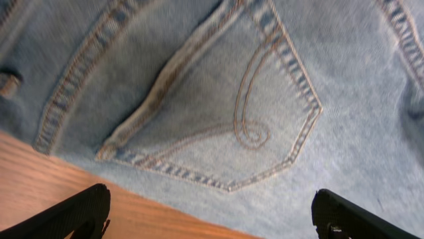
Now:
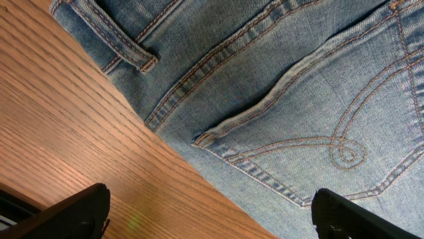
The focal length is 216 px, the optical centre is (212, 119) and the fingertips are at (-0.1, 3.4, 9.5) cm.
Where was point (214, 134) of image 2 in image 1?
[113, 143]
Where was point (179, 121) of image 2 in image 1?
[72, 139]
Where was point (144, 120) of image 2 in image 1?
[32, 145]
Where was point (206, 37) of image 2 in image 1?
[59, 48]
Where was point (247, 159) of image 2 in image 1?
[159, 160]
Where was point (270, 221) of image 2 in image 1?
[205, 212]
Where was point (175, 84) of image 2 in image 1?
[47, 101]
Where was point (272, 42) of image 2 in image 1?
[130, 44]
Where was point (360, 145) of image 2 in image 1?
[261, 124]
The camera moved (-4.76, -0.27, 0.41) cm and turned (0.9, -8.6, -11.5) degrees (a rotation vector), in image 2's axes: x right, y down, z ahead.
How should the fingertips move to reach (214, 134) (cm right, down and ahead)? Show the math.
Same point in image 1: (113, 143)
Lens distortion: small
With the camera's turn undone = (113, 143) rotated by (-0.9, 8.6, 11.5) degrees = (147, 129)
Parallax in x = 147 − 214 = -67 px
Pixels from centre = 147 − 212 = -65 px
Depth = (focal length × move right − pixels from centre × move ahead) / parallax = (216 × (-4.76) − (-65) × 0.41) / (-67) = (-1028.16 − (-26.65)) / (-67) = -1001.51 / (-67) = 14.9 cm
Right of the camera = (x − centre x) × depth / focal length = (214 − 212) × 14.9 / 216 = 0.1 cm
Down from the camera = (y − centre y) × depth / focal length = (134 − 119) × 14.9 / 216 = 1.0 cm
From the fingertips = (right, down, depth) − fingertips = (0.1, 1.0, 14.9) − (-0.1, 3.4, 9.5) = (0.2, -2.4, 5.4) cm
Between the fingers? no
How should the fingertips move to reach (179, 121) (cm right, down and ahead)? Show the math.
Same point in image 1: (72, 139)
Lens distortion: small
With the camera's turn undone = (72, 139) rotated by (-0.9, 8.6, 11.5) degrees = (113, 118)
Parallax in x = 113 − 179 = -66 px
Pixels from centre = 113 − 212 = -99 px
Depth = (focal length × move right − pixels from centre × move ahead) / parallax = (216 × (-4.76) − (-99) × 0.41) / (-66) = (-1028.16 − (-40.59)) / (-66) = -987.57 / (-66) = 15.0 cm
Right of the camera = (x − centre x) × depth / focal length = (179 − 212) × 15.0 / 216 = -2.3 cm
Down from the camera = (y − centre y) × depth / focal length = (121 − 119) × 15.0 / 216 = 0.1 cm
From the fingertips = (right, down, depth) − fingertips = (-2.3, 0.1, 15.0) − (-0.1, 3.4, 9.5) = (-2.2, -3.3, 5.5) cm
Between the fingers? no
